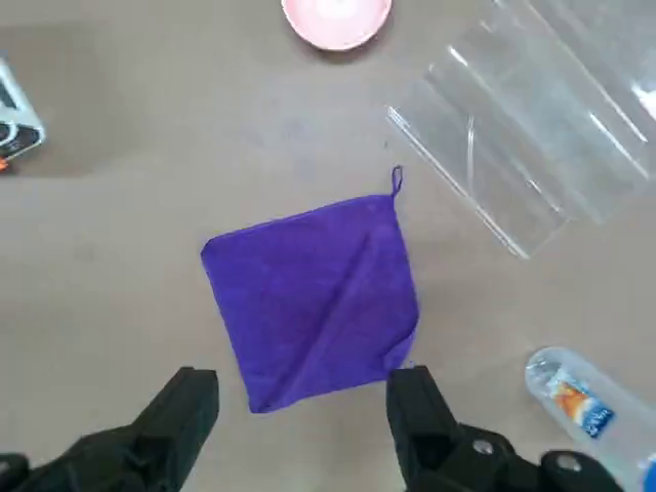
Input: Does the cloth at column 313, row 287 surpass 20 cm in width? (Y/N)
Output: Y
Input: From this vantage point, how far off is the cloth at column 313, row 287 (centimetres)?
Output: The camera is 59.3 cm from the cloth at column 313, row 287.
